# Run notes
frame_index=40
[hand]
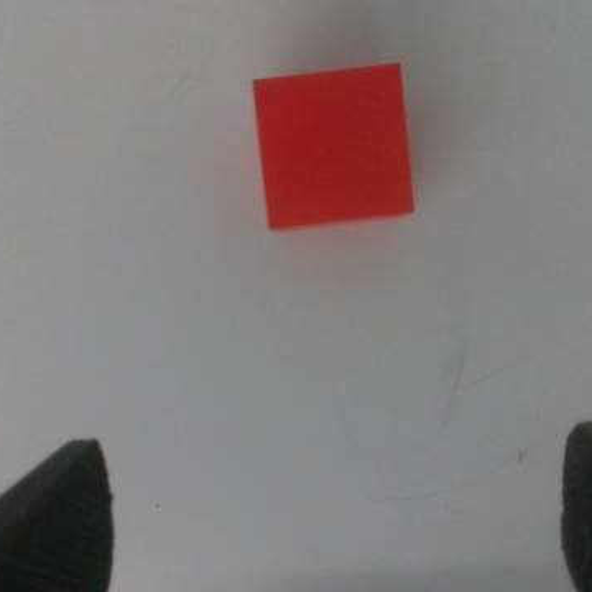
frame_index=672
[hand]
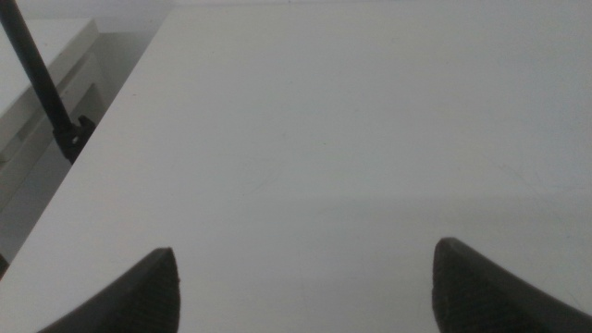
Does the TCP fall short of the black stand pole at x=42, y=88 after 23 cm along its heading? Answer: yes
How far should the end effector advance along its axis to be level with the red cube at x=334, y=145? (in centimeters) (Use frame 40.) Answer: 14.3 cm
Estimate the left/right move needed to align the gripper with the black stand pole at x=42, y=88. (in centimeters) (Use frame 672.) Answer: left by 24.7 cm
